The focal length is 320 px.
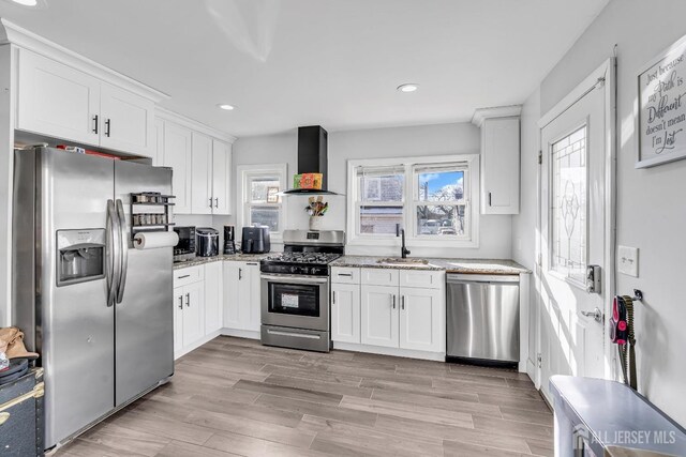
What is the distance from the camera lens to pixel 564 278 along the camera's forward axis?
2.15m

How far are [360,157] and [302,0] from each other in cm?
244

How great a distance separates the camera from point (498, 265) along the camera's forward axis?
316cm

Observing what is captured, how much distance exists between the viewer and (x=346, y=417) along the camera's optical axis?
2246 millimetres

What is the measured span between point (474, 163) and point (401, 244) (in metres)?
1.23

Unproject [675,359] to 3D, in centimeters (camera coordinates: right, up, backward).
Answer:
(119, -47, -116)

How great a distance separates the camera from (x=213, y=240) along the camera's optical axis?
389cm

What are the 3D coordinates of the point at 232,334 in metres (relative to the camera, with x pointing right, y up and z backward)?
(-1.32, -1.26, -3.85)

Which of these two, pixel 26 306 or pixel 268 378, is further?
pixel 268 378

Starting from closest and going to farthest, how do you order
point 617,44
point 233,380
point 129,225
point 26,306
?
1. point 617,44
2. point 26,306
3. point 129,225
4. point 233,380

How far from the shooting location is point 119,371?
226 cm

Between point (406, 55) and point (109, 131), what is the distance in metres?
2.26

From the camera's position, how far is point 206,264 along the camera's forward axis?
3.54 m

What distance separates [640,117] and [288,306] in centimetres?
315

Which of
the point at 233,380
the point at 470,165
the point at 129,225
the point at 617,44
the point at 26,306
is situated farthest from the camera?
the point at 470,165

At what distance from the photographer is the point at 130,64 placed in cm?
231

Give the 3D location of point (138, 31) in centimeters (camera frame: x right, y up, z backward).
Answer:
(-120, 116, -191)

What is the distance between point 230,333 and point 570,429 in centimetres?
347

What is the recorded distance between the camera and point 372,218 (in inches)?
159

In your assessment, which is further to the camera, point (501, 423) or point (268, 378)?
point (268, 378)

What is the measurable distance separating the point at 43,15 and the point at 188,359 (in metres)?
2.84

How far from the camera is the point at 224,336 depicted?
384 cm

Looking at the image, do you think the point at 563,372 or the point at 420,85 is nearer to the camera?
the point at 563,372
